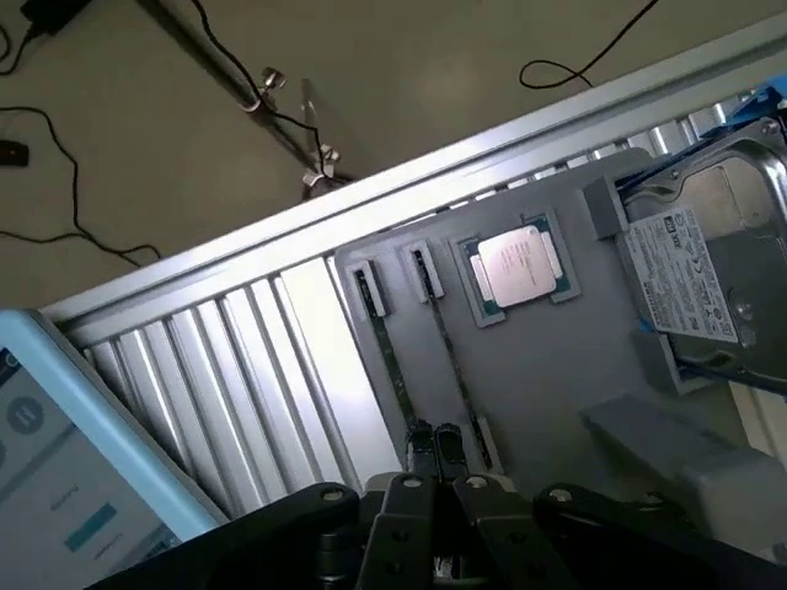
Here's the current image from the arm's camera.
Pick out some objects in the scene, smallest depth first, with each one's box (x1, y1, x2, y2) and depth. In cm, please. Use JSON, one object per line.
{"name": "silver CPU processor", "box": [470, 225, 563, 307], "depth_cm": 28.7}
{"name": "light blue tablet", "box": [0, 310, 227, 589], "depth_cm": 29.1}
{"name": "metal stand rod", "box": [136, 0, 318, 172], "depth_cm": 35.5}
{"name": "black cable", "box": [0, 106, 162, 268], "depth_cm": 121.8}

